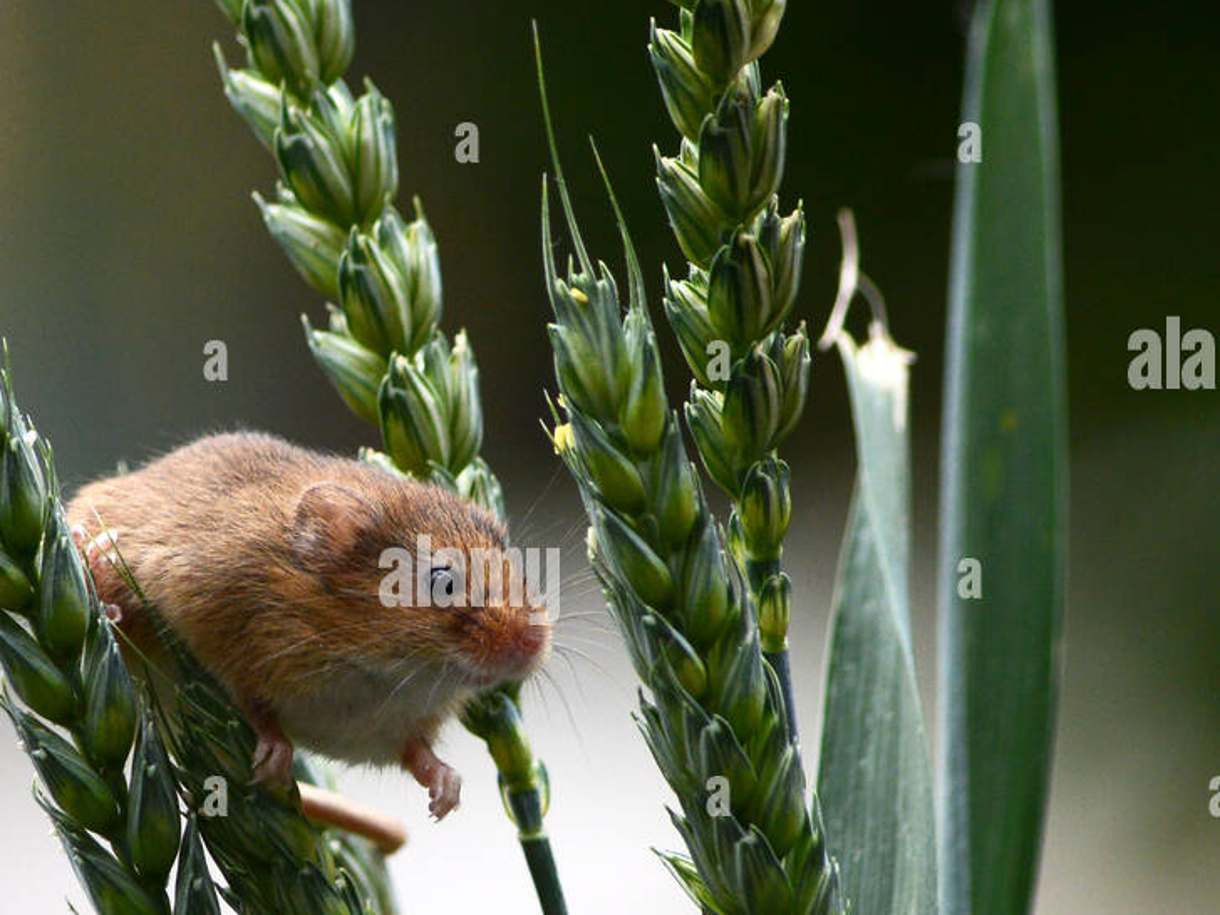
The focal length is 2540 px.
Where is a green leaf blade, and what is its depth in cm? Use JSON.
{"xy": [999, 620], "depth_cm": 21.8}
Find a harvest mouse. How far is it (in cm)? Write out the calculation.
Position in the image: (315, 597)
Opposite edges: (77, 495), (520, 681)
Size in pixels = √((520 − 77)² + (681 − 495)²) = 480 px
Real size ≈ 5.0 cm
Depth = focal length × real size ÷ size in pixels = 2540 × 5.0 ÷ 480 = 26.5 cm
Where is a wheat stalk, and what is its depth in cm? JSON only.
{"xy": [765, 899], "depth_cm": 18.5}
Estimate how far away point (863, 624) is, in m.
0.237
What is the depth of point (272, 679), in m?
0.264
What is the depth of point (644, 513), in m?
0.185
